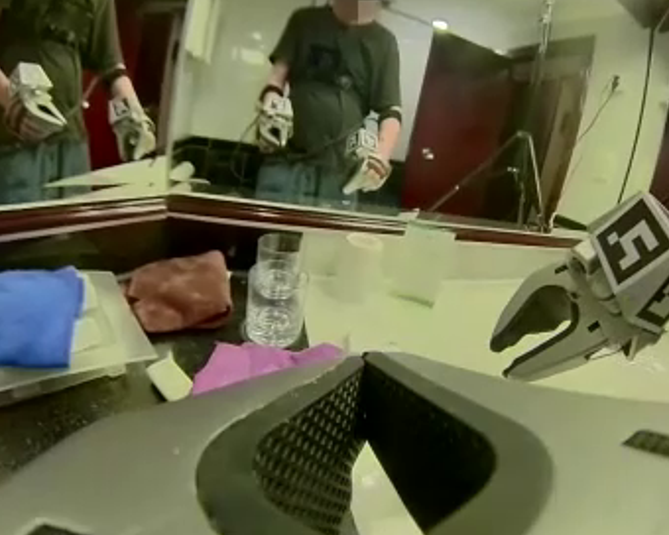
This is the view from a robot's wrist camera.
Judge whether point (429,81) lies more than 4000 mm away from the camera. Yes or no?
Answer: no
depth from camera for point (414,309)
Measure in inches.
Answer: 20.9 in
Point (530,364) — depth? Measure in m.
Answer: 0.241 m
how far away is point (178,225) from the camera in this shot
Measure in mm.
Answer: 472 mm
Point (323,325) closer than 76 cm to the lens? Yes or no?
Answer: yes
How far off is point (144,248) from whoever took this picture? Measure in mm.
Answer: 453 mm
